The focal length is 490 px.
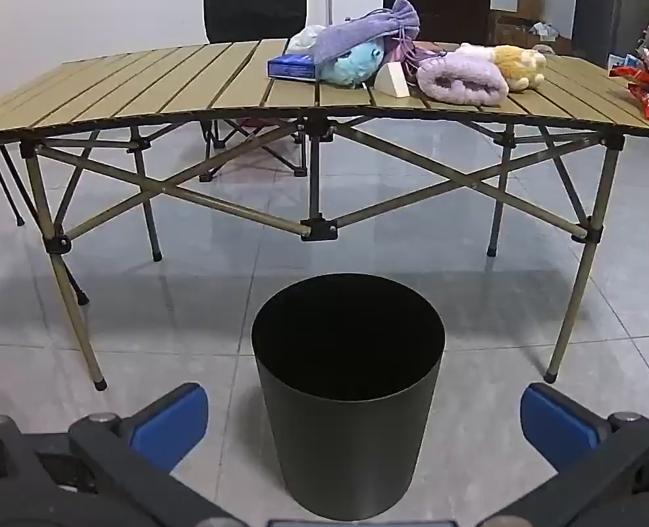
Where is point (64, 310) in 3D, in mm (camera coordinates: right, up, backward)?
(-591, -103, -1001)

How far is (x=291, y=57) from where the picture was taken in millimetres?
614

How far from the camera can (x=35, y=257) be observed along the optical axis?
1.19 metres

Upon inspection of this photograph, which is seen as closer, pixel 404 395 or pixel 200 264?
pixel 404 395

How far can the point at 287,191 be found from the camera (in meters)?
1.46

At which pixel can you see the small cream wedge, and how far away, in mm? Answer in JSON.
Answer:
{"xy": [394, 81], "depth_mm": 529}

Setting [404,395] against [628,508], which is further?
[404,395]

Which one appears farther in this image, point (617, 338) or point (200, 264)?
point (200, 264)

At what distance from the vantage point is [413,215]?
1325 mm

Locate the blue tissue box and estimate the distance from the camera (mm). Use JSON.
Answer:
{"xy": [292, 66], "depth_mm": 593}

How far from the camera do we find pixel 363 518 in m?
0.61

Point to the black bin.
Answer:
[348,393]

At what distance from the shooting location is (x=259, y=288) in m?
1.06

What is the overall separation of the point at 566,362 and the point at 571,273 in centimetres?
32.7

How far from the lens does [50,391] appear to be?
80.0cm

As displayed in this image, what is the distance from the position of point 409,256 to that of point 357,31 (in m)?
0.69

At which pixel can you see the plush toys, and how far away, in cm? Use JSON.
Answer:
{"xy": [355, 61], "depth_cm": 53.7}

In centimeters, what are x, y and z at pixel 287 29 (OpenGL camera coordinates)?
(-13.9, 80.9, -156.5)

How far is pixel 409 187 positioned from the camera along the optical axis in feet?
4.86

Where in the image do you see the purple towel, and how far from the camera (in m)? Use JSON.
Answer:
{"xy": [460, 81], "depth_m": 0.503}

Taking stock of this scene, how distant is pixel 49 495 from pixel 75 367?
924mm

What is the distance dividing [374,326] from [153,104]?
0.40 m
